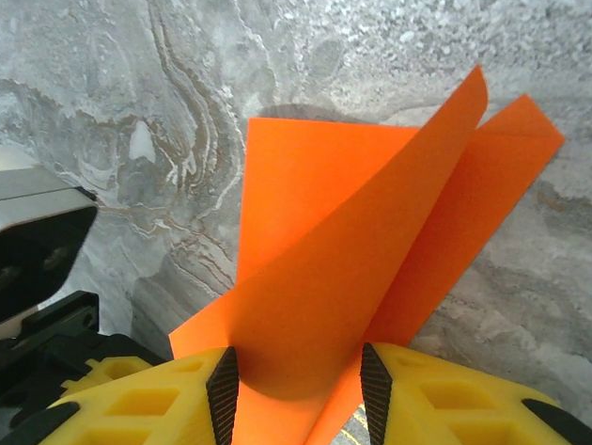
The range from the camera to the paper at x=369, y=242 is 7.7 cm.
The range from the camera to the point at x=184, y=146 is 14.3 cm.
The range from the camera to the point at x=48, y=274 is 12.6 cm.
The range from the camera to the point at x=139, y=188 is 16.5 cm.
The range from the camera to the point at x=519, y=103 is 7.4 cm.
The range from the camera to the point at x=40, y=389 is 11.8 cm.
